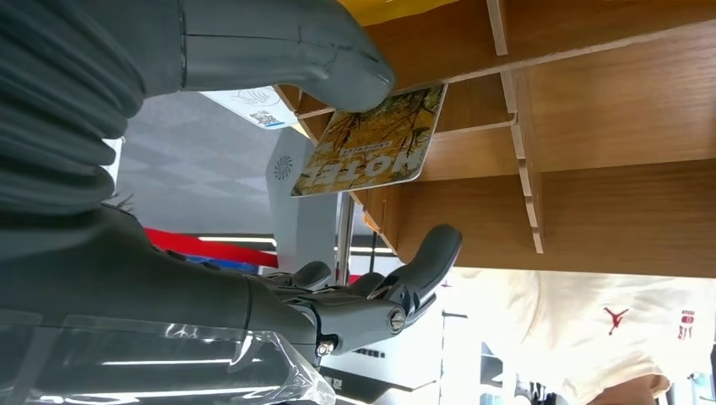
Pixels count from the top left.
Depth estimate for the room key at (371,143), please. 13.3 centimetres.
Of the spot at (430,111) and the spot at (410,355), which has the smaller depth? The spot at (430,111).
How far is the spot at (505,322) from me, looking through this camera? 67.3 centimetres.
